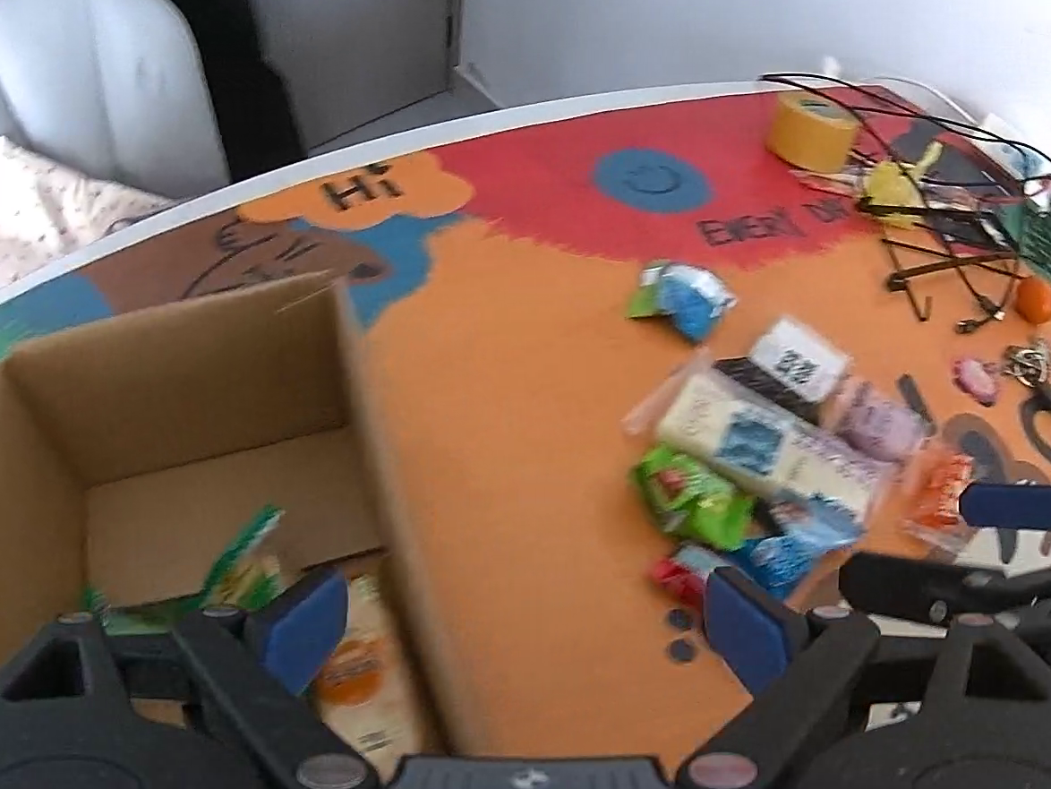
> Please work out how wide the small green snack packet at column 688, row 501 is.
About 3.6 cm, judging by the image.
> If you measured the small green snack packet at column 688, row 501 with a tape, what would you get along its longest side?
Roughly 6.2 cm at its longest.
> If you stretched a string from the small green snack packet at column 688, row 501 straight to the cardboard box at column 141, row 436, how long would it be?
Looks like 25.9 cm.
